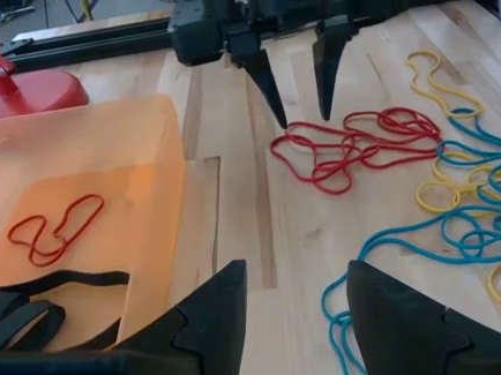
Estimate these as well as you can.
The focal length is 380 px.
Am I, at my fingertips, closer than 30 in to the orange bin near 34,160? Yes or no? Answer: yes
